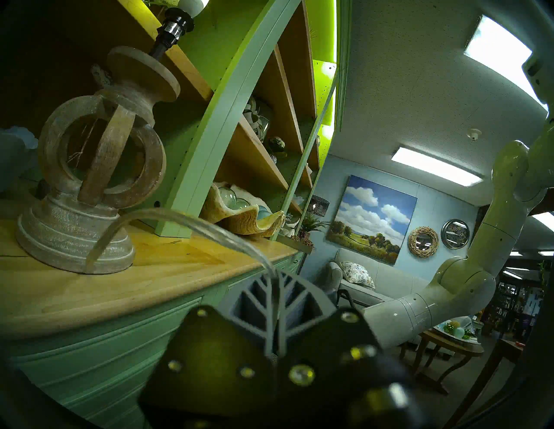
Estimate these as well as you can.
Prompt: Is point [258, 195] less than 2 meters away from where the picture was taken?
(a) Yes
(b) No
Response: a

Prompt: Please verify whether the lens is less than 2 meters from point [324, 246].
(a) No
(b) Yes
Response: a

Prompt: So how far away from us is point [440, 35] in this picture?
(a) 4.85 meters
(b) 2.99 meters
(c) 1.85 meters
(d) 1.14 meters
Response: d

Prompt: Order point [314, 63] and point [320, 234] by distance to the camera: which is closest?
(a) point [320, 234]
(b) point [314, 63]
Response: b

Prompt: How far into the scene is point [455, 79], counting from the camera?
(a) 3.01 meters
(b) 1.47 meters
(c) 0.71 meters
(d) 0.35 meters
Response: b

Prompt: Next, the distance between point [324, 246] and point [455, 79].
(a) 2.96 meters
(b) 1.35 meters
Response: a

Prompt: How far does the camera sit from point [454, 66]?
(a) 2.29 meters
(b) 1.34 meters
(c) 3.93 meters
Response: b

